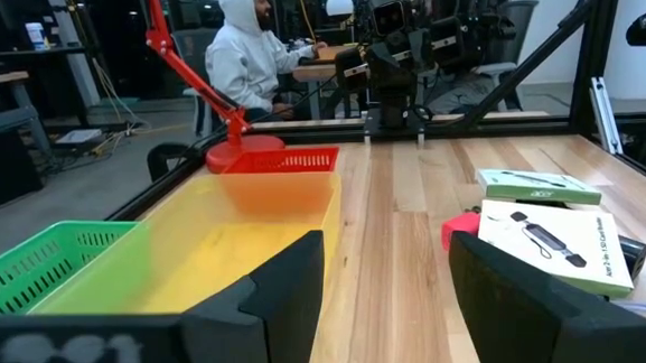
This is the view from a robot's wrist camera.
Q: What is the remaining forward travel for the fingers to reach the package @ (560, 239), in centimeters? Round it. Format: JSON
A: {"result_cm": 19}
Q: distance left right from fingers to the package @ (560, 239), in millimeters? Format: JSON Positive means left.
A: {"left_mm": -172}
